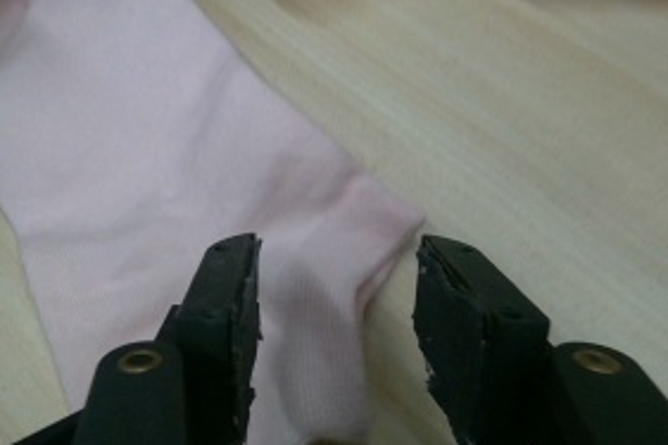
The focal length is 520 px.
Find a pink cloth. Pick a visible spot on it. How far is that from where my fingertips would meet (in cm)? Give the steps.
Where the fingertips would meet: at (334, 274), depth ≈ 11.2 cm
Pink cloth: at (141, 153), depth ≈ 14.4 cm
Ahead = object depth − fingertip depth = 14.4 − 11.2 = 3.2 cm
Right of the fingertips ≈ -5.1 cm
Down from the fingertips ≈ -3.2 cm
Distance = √(ahead² + right² + down²) = √(3.2² + (-5.1)² + (-3.2)²) = 6.8 cm
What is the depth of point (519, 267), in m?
0.12
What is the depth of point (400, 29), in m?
0.15
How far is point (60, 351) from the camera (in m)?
0.13
